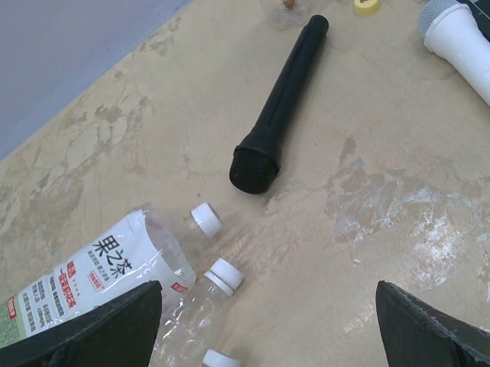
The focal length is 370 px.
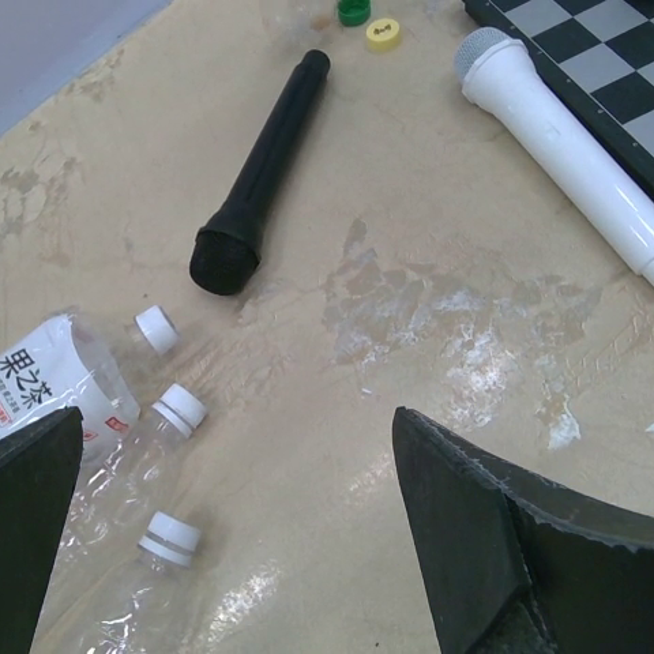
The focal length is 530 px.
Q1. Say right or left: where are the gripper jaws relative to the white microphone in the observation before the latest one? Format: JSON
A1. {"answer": "left"}

